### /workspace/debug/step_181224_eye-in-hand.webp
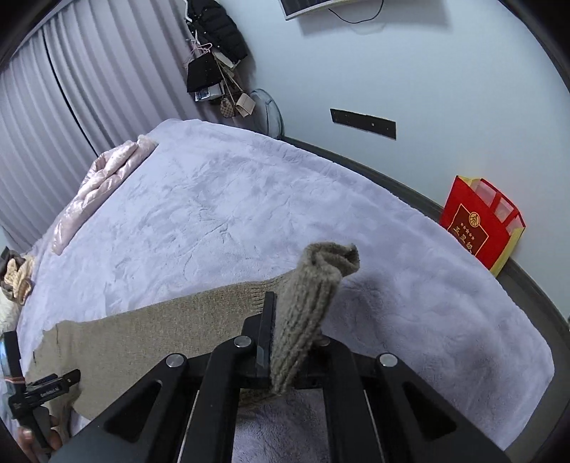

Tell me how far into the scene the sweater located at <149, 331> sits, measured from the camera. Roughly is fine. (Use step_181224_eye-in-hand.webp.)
Looks like 15 centimeters.

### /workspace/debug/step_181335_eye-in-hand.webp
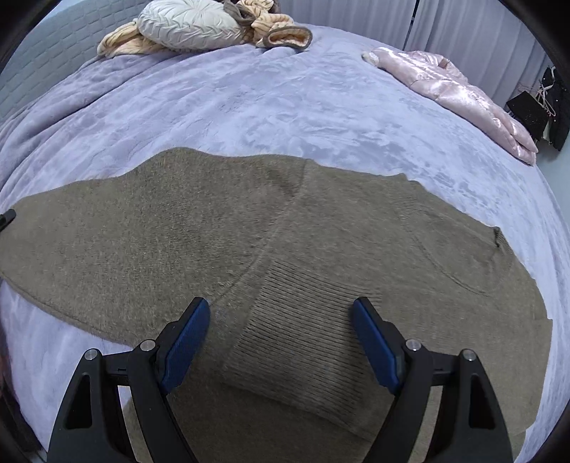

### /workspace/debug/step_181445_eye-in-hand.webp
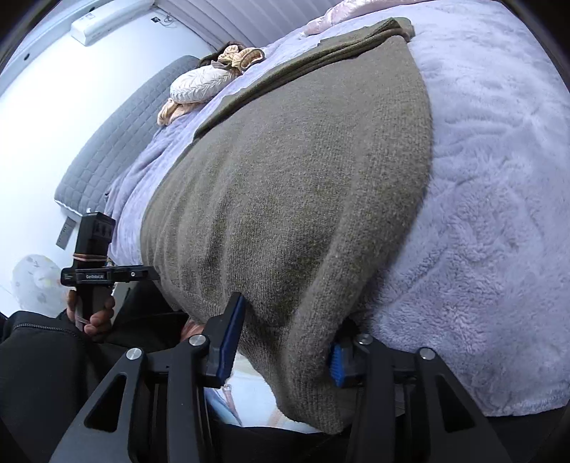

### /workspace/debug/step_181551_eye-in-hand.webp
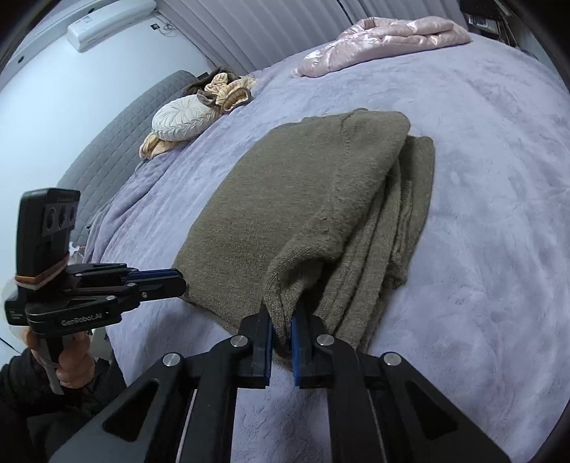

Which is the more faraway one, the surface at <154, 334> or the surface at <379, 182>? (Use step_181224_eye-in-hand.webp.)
The surface at <379, 182> is the more distant one.

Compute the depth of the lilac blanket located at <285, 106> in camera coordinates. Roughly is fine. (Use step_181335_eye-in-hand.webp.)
About 23 centimeters.

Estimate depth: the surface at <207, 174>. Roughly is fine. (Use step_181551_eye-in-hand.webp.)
The surface at <207, 174> sits about 45 centimeters away.

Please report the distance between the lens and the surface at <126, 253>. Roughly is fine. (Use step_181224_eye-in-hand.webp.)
That's 26 centimeters.

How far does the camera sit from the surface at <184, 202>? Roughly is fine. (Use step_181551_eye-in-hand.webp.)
Estimated at 43 centimeters.

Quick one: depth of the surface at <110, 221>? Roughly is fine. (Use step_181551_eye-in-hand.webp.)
74 centimeters.

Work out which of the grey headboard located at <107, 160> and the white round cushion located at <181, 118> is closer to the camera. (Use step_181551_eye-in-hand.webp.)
The white round cushion, it seems.

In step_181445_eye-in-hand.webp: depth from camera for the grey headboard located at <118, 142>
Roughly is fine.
Depth: 101 centimeters.

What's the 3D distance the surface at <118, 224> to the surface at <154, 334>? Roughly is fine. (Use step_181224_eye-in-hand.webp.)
Around 30 centimeters, point to point.

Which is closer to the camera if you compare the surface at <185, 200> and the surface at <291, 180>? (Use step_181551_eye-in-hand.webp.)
The surface at <291, 180>, by the look of it.

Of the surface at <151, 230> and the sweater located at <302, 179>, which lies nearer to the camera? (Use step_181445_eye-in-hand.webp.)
The sweater located at <302, 179> is closer.

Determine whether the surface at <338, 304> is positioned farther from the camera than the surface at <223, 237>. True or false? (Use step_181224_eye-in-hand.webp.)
false

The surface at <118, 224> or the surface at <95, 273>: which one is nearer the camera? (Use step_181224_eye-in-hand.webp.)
Looks like the surface at <95, 273>.

